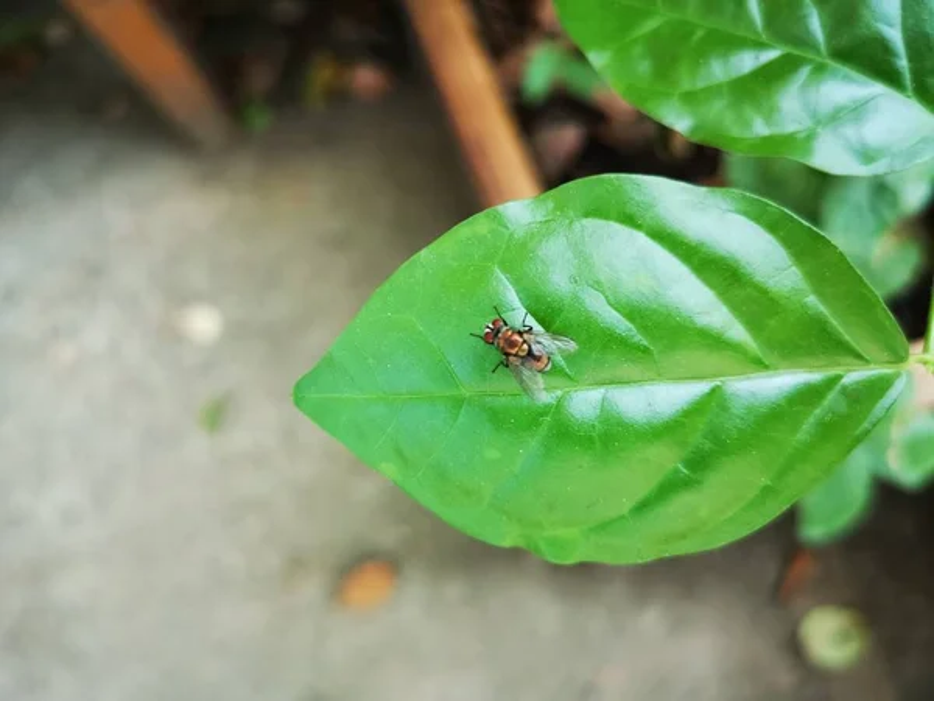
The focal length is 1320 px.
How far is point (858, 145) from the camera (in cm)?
13.1
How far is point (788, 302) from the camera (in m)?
0.129
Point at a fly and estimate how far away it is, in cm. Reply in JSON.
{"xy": [525, 351], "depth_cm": 12.9}
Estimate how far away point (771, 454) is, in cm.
13.1
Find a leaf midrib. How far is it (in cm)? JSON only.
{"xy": [626, 383], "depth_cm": 13.1}
